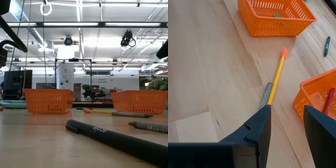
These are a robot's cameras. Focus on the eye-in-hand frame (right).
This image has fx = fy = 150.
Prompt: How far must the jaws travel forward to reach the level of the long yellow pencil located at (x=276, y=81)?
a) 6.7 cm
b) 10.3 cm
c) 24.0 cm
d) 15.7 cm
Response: d

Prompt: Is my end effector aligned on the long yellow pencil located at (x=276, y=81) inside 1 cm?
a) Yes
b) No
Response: b

